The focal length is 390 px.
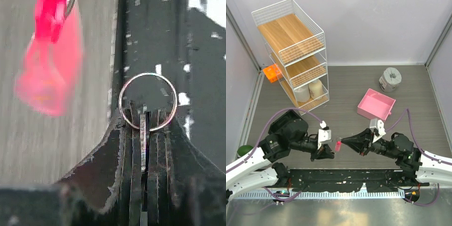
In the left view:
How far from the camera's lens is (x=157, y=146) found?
10.5 cm

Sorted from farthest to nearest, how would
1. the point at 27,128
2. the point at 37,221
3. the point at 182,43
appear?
the point at 182,43 > the point at 27,128 > the point at 37,221

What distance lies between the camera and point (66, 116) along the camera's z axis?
33.9 centimetres

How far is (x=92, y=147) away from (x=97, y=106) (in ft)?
0.114

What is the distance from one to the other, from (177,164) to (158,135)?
0.072 feet

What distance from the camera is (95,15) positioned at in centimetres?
35.4

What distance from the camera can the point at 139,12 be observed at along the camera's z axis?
358mm

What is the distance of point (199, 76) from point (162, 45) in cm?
4.4

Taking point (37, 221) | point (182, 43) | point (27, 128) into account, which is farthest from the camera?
point (182, 43)

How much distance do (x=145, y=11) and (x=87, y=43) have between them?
6.3cm

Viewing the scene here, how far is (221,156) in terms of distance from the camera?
0.346 metres

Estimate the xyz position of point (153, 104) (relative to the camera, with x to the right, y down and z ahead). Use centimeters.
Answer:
(3.6, -0.8, 34.7)

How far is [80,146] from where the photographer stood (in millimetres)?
337

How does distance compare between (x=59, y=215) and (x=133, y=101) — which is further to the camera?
(x=133, y=101)

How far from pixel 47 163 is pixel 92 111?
2.19 inches

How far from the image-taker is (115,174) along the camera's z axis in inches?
3.40

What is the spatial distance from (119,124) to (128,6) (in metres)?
0.254

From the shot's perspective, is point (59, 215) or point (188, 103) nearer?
point (59, 215)

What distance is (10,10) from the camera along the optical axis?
1.135 ft

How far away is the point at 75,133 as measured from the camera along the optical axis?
0.338m

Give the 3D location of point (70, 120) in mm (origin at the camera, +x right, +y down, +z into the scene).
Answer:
(-35, 6, 339)

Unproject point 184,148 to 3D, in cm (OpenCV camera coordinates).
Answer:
(1.9, 0.9, 10.2)
